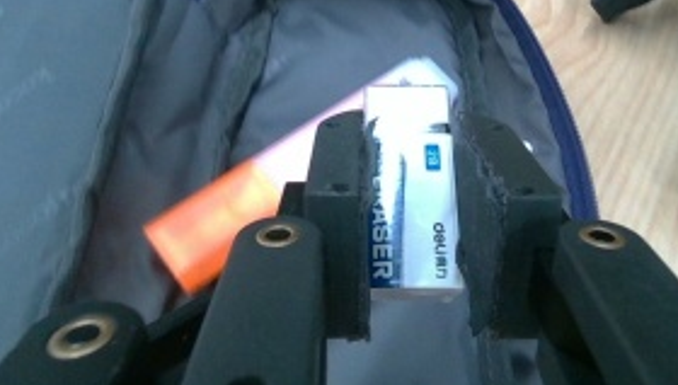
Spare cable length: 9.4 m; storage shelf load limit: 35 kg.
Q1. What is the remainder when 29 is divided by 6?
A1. The remainder is 5.

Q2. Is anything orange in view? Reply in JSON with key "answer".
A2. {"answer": "yes"}

Q3. i need the depth for the spot at (x=107, y=170)
Answer in a sentence.
A3. Its depth is about 167 mm.

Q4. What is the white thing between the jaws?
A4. A Deli eraser

Q5. Looking at this photo, what's the depth of the spot at (x=153, y=190)? Answer in a sentence.
A5. The depth is 182 mm.

Q6. Which sits closer to the camera, the spot at (x=429, y=243) or the spot at pixel (x=221, y=221), in this frame? Tell me briefly.
A6. The spot at (x=429, y=243), I think.

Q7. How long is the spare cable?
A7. The spare cable is 9.4 m long.

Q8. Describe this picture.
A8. A dark gripper holds a small white and blue eraser above an open gray-lined bag, with a blurry orange and white item lying inside.

Q9. Camera distance of the white eraser at pixel (x=420, y=192)? Answer in a sentence.
A9. The white eraser at pixel (x=420, y=192) sits about 92 mm away.

